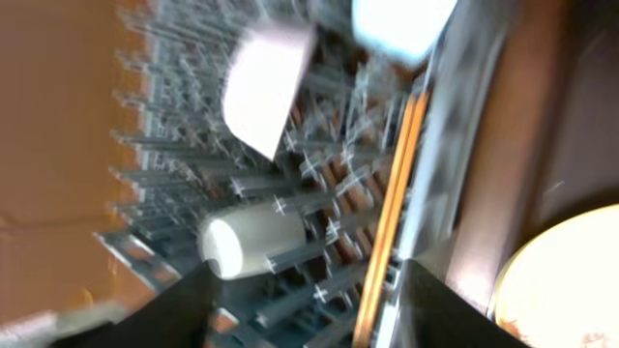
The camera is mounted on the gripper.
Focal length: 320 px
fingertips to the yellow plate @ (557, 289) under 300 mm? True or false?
True
